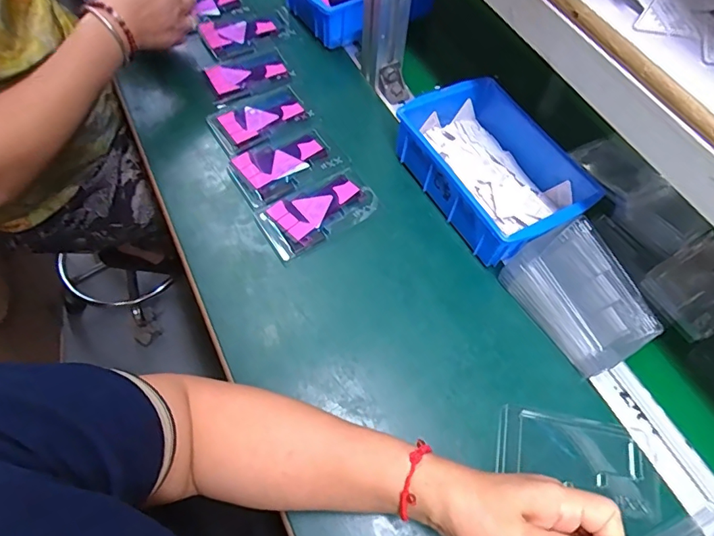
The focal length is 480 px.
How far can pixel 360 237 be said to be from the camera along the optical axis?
1.694 ft

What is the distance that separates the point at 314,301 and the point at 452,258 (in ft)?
0.502

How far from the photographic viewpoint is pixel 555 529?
0.306 m

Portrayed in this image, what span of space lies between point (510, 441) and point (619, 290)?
175 millimetres

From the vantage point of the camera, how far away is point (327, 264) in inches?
19.64

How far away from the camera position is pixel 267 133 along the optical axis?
0.579 m

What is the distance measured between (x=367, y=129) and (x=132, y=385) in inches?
18.12

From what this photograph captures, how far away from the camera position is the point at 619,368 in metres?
0.463

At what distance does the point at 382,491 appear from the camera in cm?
33.7

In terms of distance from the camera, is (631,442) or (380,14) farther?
(380,14)

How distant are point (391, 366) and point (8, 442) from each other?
308 mm

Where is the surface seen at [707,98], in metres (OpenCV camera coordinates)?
(0.225, -0.109, 0.310)

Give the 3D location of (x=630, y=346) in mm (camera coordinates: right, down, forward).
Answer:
(245, 71, 433)

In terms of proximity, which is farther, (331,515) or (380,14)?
(380,14)

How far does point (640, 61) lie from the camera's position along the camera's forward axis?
1.093 feet

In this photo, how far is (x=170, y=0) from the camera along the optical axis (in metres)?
0.537

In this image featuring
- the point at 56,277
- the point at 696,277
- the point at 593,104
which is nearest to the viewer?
the point at 593,104

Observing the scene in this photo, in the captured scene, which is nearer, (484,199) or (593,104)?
(593,104)

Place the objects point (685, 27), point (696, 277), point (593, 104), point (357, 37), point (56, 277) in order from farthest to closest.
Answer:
point (56, 277) → point (357, 37) → point (696, 277) → point (593, 104) → point (685, 27)

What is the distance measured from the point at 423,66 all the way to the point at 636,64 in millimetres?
484

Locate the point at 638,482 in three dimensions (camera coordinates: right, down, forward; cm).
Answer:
(23.5, 17.9, 40.3)

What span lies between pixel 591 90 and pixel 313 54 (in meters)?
0.374

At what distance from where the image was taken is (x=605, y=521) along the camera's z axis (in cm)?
30.5
